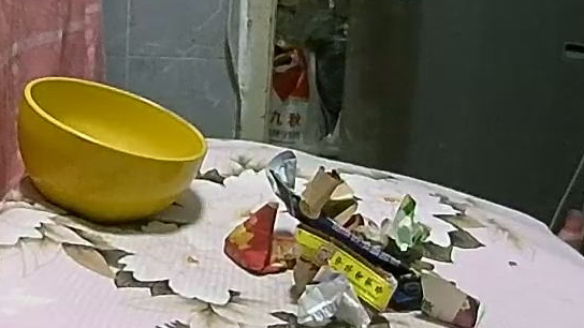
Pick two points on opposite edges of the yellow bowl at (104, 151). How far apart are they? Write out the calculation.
Real size ≈ 12.1 cm
Edge pixels: (18, 125), (191, 182)
Size in the image = √((191 - 18)² + (182 - 125)²) = 182 px
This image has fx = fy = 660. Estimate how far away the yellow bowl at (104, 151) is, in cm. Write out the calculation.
Distance from the camera = focal length · real size / size in the image = 660 · 12.1 / 182 = 43.9 cm
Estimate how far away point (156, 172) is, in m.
0.422
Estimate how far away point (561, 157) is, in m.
1.328
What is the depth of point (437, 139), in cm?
131.1
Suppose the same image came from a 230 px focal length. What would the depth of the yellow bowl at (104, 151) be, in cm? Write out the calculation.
Distance from the camera = focal length · real size / size in the image = 230 · 12.1 / 182 = 15.3 cm
